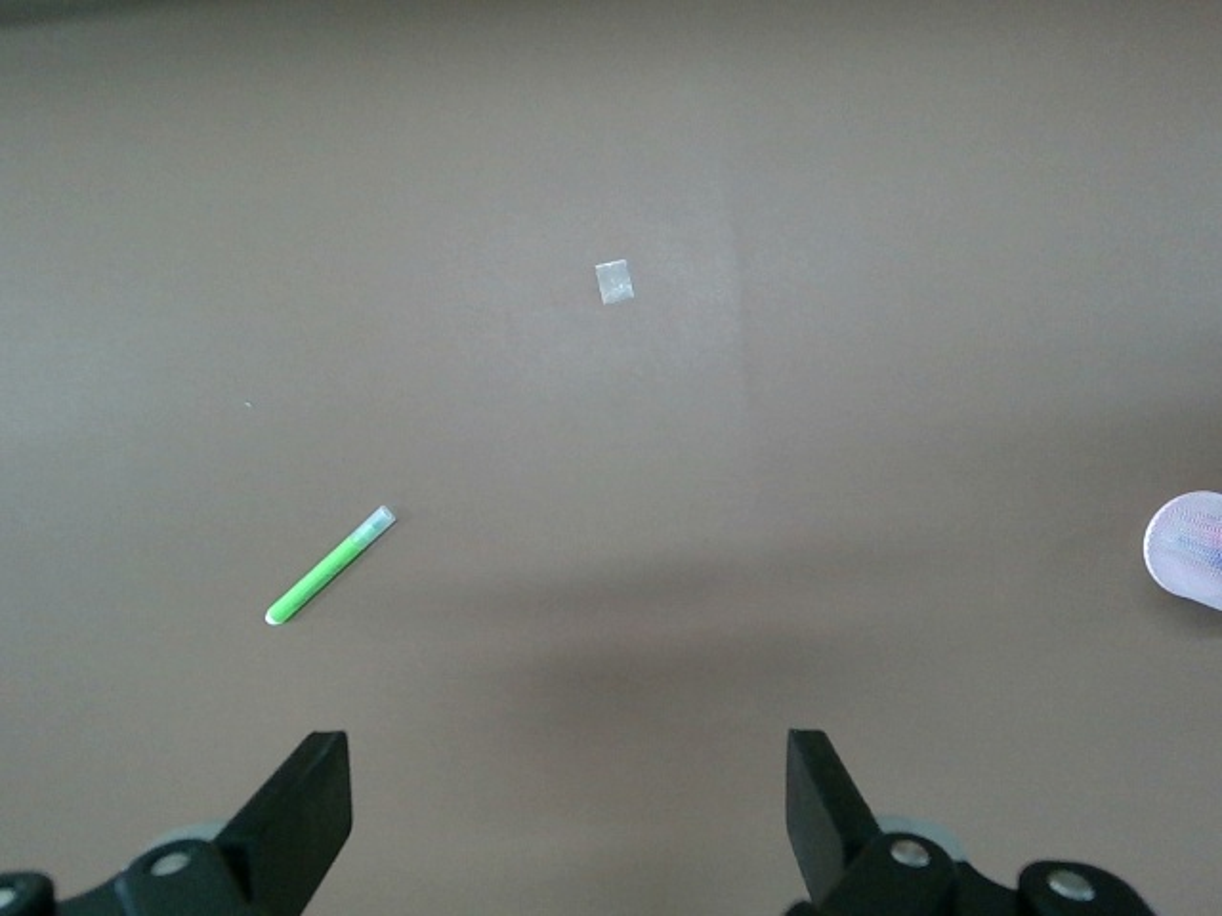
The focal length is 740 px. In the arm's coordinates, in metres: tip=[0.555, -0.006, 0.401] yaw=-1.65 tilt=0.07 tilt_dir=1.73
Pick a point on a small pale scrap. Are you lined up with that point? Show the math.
Small pale scrap: pixel (613, 275)
Spot straight below the gripper: (638, 491)
Error right in the picture ≈ -0.016 m
Error up in the picture ≈ 0.164 m
Picture right, in the arm's axes = (cos(yaw), sin(yaw)) = (cos(-1.65), sin(-1.65)) = (-0.079, -0.997)
Picture up, in the arm's axes = (-sin(yaw), cos(yaw)) = (0.997, -0.079)
Move = error right · picture right + error up · picture up = -0.016 · (-0.079, -0.997) + 0.164 · (0.997, -0.079) = (0.165, 0.003) m
Target = tip + move = (0.555, -0.006) + (0.165, 0.003) = (0.720, -0.003) m
Distance to move = √(0.165² + 0.003²) = 0.165 m
Lined up (within 0.02 m)? 0.165 ≥ 0.02, so no
